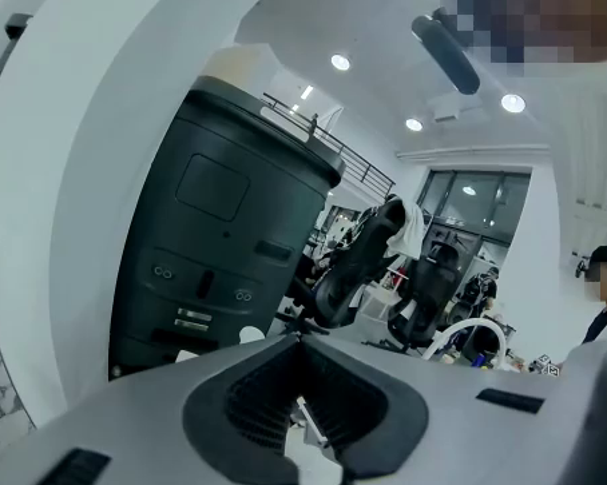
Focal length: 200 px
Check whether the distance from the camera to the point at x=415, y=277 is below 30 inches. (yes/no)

no

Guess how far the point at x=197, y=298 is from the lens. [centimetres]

50.7

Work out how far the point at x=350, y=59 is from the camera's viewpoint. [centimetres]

389.5

